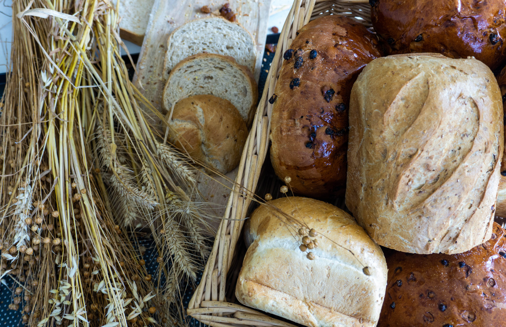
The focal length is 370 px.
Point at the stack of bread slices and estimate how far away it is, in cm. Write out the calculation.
Position in the image: (210, 90)
Opposite edges: (208, 17), (211, 171)
Size in the image = sqrt((211 - 208)**2 + (171 - 17)**2) = 154 px
Real size ~ 21.4 cm
Distance = focal length * real size / size in the image = 370 * 21.4 / 154 = 51.4 cm
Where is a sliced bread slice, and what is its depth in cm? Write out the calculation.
Position in the image: (213, 82)
Opposite edges: (169, 75), (257, 90)
Size in the image = sqrt((257 - 169)**2 + (90 - 75)**2) = 89 px
Real size ~ 12.6 cm
Distance = focal length * real size / size in the image = 370 * 12.6 / 89 = 52.4 cm
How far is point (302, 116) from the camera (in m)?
0.38
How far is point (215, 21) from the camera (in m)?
0.52
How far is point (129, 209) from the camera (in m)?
0.42
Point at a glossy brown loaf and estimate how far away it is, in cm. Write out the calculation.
Position in the image: (317, 103)
Opposite edges: (299, 192), (334, 15)
Size in the image = sqrt((334 - 299)**2 + (192 - 15)**2) = 180 px
Real size ~ 19.4 cm
Distance = focal length * real size / size in the image = 370 * 19.4 / 180 = 39.9 cm
